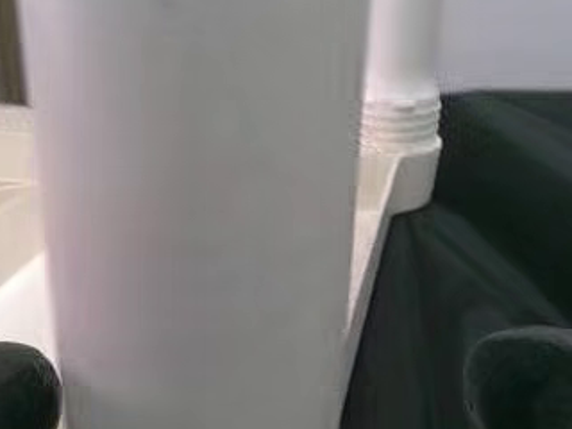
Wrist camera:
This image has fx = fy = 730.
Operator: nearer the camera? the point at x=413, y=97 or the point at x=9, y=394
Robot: the point at x=9, y=394
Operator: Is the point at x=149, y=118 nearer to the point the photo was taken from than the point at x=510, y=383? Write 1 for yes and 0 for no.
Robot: 1
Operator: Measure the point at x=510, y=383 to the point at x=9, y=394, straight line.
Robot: 0.059 meters
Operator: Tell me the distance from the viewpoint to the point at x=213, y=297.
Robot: 0.070 meters
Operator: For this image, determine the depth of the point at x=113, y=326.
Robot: 0.070 meters
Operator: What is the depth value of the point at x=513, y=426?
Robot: 0.087 meters
